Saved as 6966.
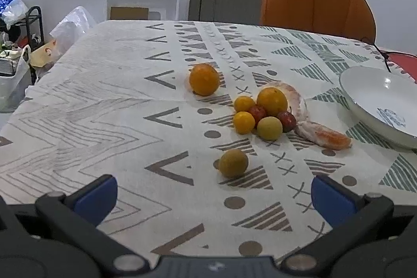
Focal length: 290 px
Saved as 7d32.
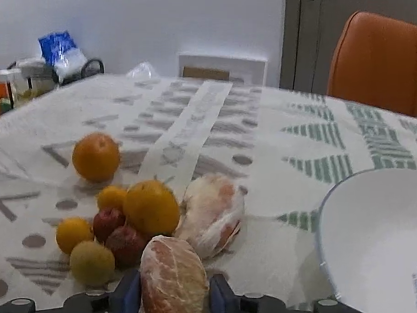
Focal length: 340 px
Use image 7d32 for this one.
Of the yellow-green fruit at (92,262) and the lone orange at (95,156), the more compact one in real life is the yellow-green fruit.
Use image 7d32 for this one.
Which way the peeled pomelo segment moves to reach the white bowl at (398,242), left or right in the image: right.
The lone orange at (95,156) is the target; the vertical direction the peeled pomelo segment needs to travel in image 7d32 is up.
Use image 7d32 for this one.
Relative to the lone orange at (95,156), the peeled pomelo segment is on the right in the image.
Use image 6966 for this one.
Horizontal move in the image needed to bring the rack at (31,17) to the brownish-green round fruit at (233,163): right.
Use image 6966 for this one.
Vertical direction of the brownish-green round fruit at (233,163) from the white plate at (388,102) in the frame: down
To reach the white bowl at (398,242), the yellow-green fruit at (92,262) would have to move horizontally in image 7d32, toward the right.
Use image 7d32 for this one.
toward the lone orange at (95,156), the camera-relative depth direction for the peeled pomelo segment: farther
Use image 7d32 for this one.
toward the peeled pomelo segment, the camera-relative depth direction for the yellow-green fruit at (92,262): closer
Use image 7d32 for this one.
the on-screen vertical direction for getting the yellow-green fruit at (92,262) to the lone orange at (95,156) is up
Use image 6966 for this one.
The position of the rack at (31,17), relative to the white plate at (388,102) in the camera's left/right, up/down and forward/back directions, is 1467mm left, 566mm up and 1116mm forward.
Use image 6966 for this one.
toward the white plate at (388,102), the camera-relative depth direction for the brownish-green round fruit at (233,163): farther
